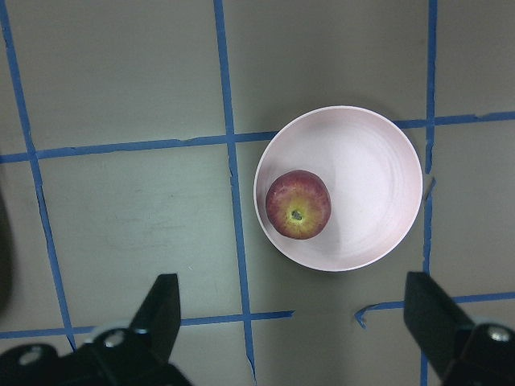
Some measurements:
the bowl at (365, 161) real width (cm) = 19.7
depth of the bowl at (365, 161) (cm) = 45.4
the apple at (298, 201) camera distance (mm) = 390
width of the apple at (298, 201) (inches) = 2.7
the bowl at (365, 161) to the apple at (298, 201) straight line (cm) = 11.8
